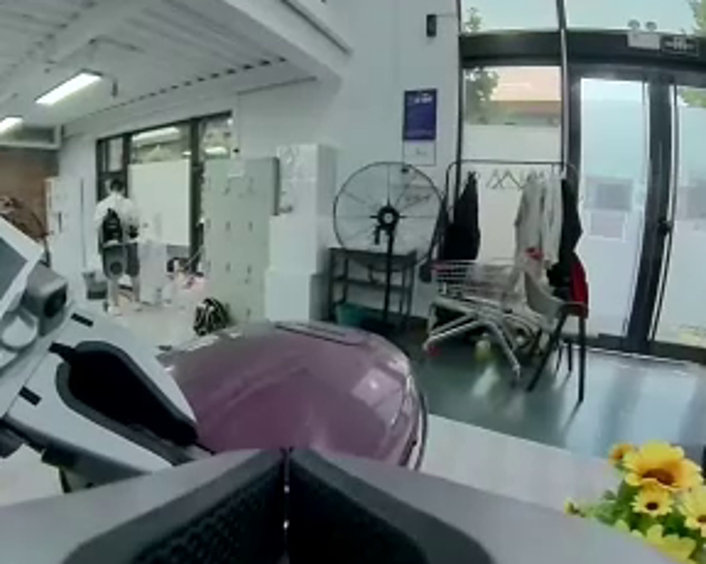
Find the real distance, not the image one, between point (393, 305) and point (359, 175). 1.24 m
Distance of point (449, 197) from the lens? 3.15 m
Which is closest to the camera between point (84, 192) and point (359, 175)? point (359, 175)
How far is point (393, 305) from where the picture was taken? 3.41 m
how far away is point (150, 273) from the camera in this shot 4.22 m
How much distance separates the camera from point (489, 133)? 3.13 m
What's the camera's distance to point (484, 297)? 2.92 m
